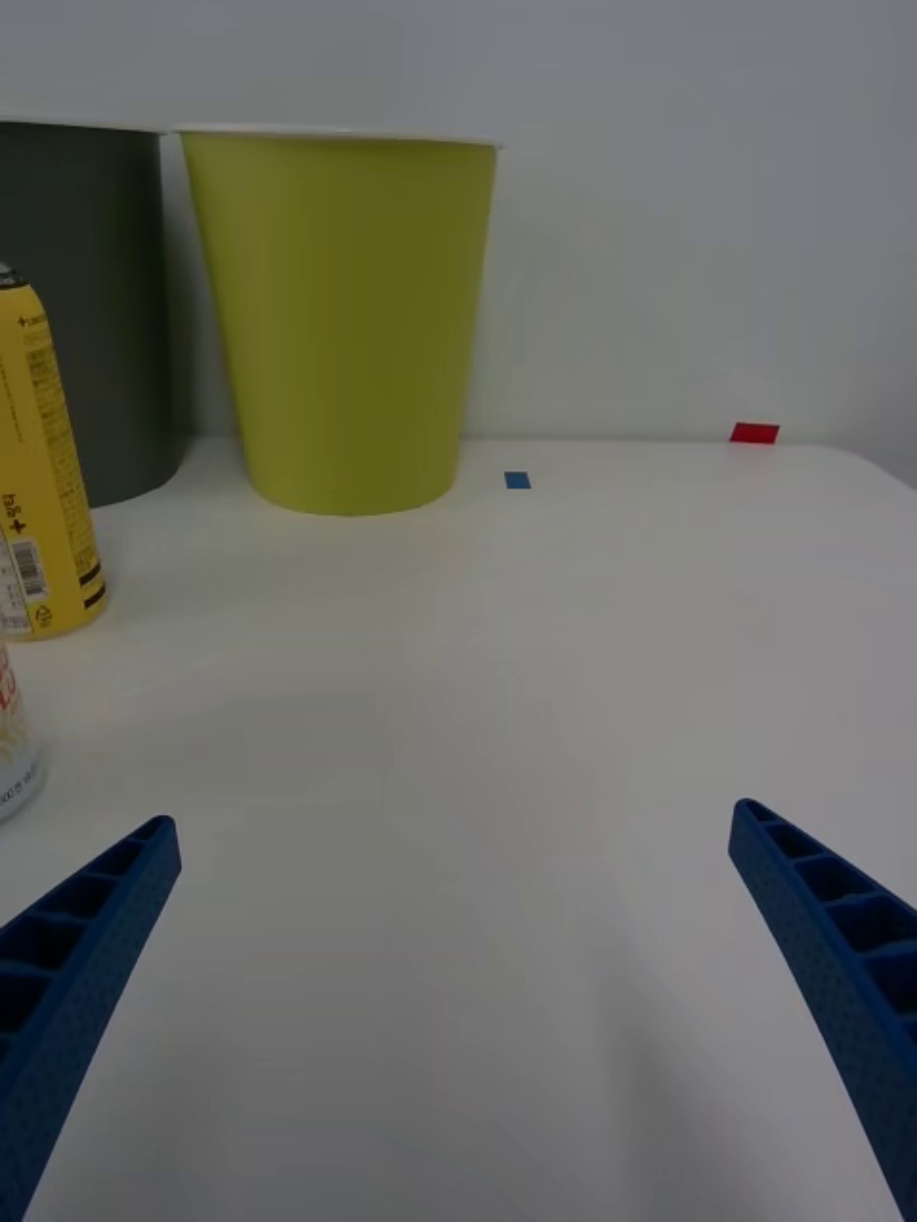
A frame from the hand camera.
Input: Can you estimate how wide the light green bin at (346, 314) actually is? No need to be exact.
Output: Approximately 7 inches.
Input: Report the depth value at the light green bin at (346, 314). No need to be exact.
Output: Estimated at 18 inches.
